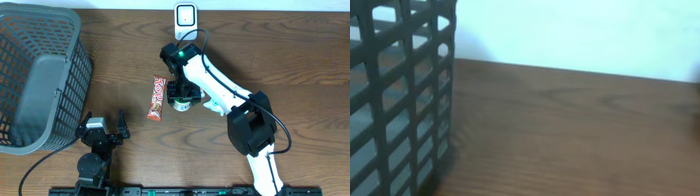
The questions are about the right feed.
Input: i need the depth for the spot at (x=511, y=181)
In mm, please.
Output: 365 millimetres.
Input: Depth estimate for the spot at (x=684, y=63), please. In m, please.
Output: 0.585 metres.
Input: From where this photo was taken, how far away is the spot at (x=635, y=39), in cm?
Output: 58.4 centimetres.
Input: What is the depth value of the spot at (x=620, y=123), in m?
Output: 0.473 metres.
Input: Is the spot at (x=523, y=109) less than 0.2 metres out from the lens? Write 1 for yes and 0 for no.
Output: 0
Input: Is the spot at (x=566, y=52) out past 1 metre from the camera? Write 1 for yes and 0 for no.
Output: 0
